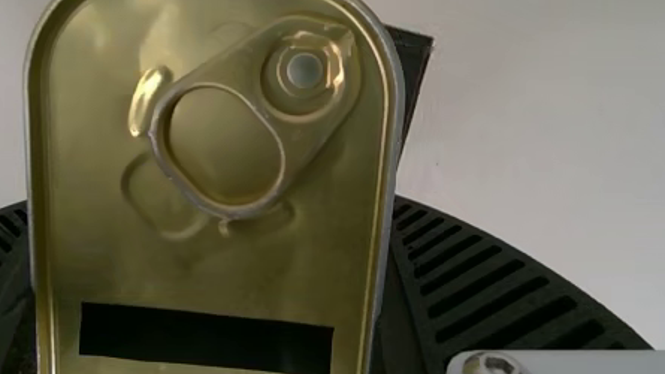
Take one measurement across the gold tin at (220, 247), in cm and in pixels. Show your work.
True size ≈ 5.8 cm
Endpoints: (32, 247), (387, 247)
Size in the image = 387 − 32 = 355 px
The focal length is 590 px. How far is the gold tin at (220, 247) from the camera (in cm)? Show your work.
Distance = focal length × true size / size in the image = 590 × 5.8 / 355 = 9.6 cm
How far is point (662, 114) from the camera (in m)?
0.225
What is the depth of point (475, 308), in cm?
8.5
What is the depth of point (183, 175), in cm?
9.2
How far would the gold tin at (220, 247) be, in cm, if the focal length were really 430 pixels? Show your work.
Distance = focal length × true size / size in the image = 430 × 5.8 / 355 = 7.0 cm
